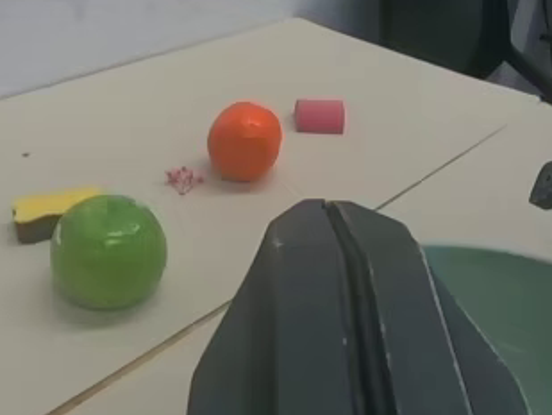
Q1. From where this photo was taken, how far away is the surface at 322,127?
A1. 64.0 centimeters.

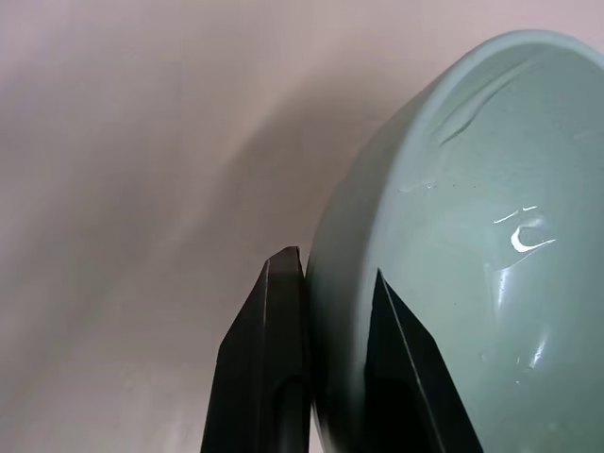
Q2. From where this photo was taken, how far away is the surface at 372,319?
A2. 6.5 centimeters.

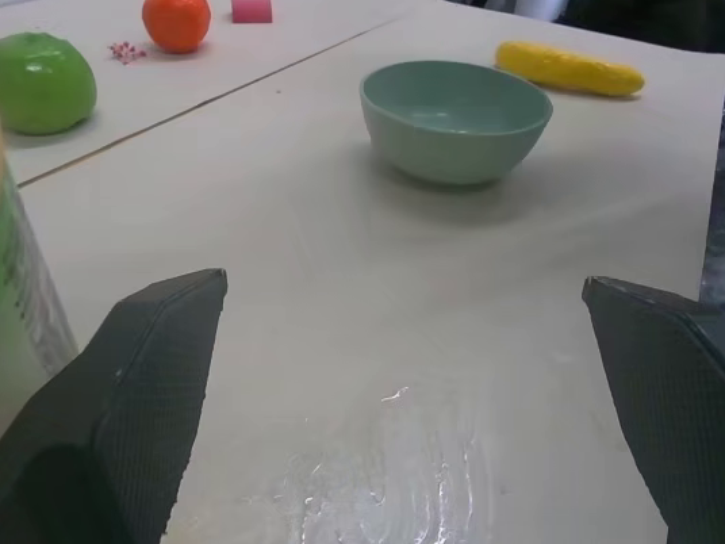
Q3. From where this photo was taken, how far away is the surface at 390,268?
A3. 28.7 centimeters.

